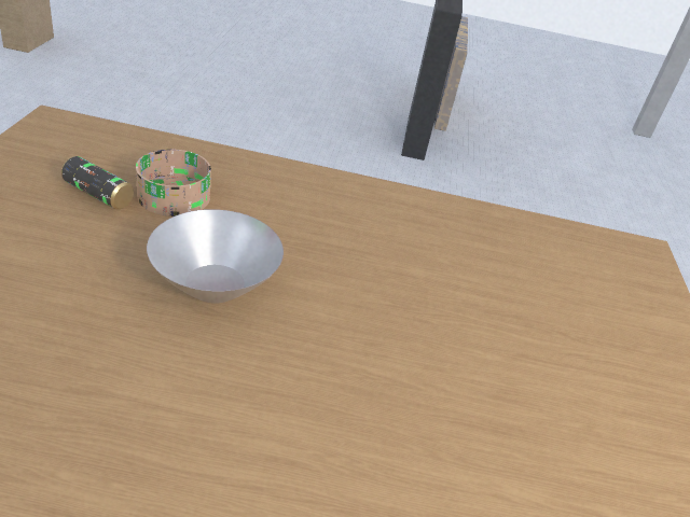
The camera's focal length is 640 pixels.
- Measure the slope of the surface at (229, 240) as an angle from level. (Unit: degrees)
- 51 deg
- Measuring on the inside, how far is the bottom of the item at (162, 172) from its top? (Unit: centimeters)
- 6 cm
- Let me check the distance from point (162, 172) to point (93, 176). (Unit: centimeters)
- 14 cm
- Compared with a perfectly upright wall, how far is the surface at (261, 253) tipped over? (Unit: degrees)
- 38 deg
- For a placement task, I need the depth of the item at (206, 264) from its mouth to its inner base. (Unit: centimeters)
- 7 cm
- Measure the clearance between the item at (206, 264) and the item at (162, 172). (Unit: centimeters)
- 10 cm
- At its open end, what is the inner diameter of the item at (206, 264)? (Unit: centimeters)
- 20 cm
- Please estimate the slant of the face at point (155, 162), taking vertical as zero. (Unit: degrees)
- 0 deg
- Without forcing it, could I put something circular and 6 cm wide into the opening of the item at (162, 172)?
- yes
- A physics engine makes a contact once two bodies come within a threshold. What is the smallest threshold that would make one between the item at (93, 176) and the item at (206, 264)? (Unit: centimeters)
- 16 cm
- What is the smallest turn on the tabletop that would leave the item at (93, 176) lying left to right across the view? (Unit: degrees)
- 32 deg
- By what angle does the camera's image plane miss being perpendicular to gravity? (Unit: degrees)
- 53 deg
